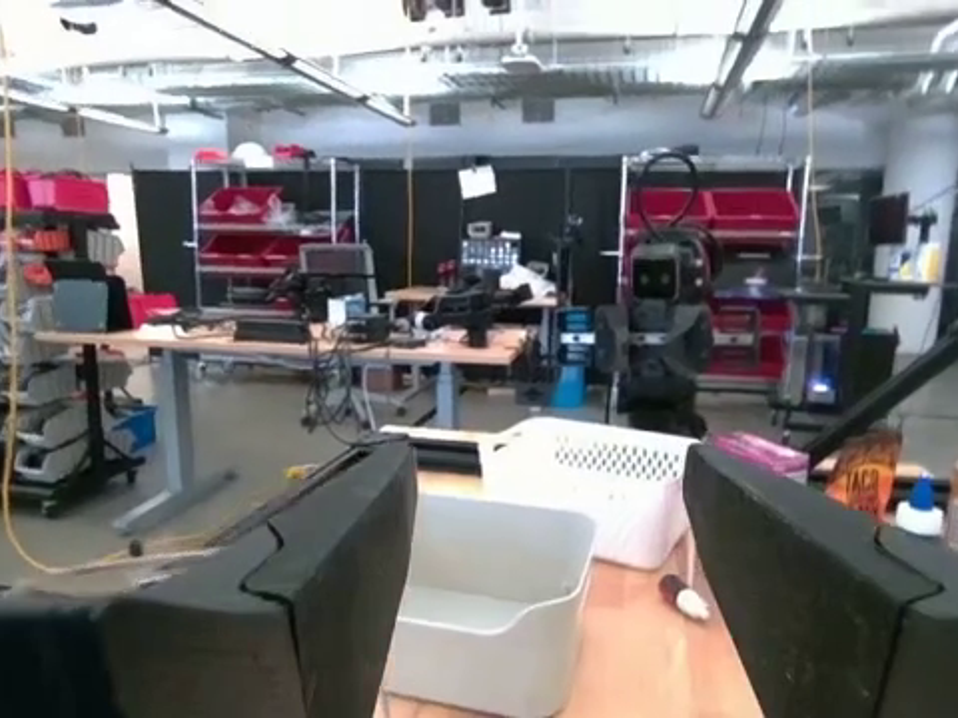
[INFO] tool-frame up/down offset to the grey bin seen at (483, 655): Down by 9.0 in
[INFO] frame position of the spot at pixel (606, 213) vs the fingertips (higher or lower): Higher
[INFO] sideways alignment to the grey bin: Left by 0.7 in
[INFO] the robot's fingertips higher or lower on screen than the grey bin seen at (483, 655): Higher
